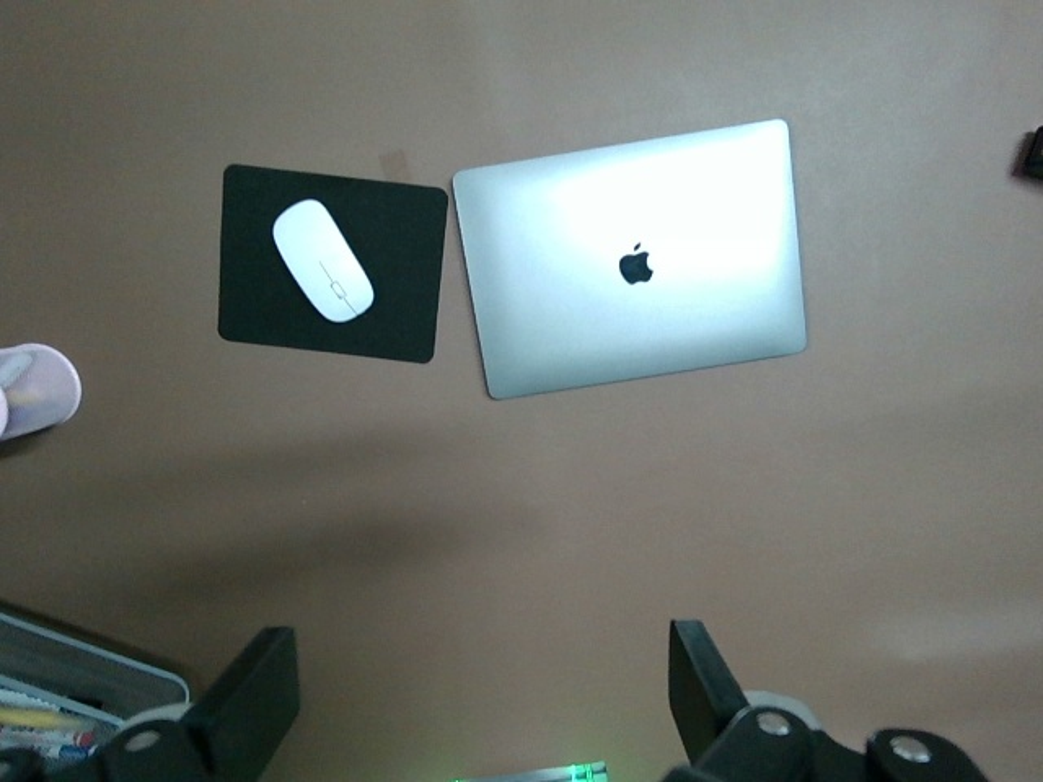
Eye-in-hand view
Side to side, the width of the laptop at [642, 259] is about 21.1 cm.
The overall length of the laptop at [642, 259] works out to 30.1 cm.
